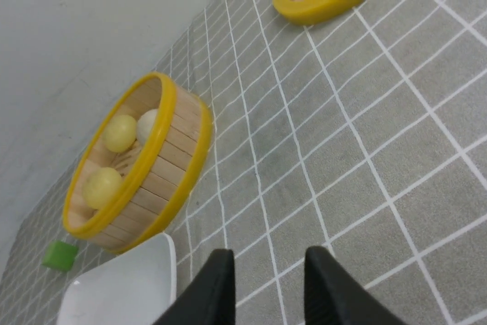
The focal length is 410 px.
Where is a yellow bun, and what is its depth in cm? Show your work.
Pixel: (103, 181)
Endpoints: (85, 202), (116, 171)
Size in the image = √((116 − 85)² + (202 − 171)²) = 44 px
Actual size ≈ 5.4 cm
Distance = focal length × actual size ÷ size in the image = 410 × 5.4 ÷ 44 = 50.3 cm
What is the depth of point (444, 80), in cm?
26.7
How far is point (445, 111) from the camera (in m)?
0.256
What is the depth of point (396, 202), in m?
0.252
